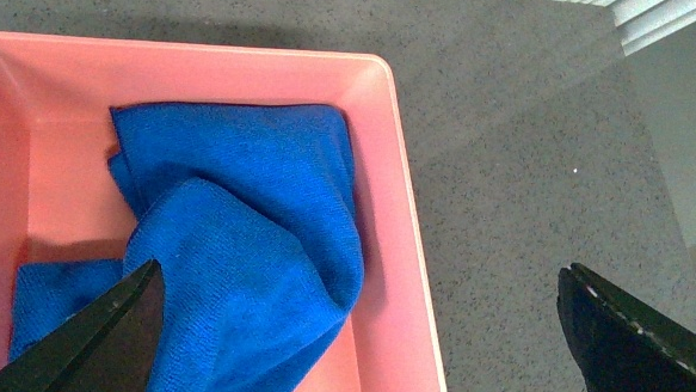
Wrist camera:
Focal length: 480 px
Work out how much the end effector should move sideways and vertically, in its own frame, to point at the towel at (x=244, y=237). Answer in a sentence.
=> Aligning the claw with the towel at (x=244, y=237) in gripper coordinates takes 5.1cm to the left and 10.9cm down.
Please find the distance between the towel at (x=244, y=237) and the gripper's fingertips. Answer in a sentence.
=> The gap from the gripper tips to the towel is around 19.4cm.
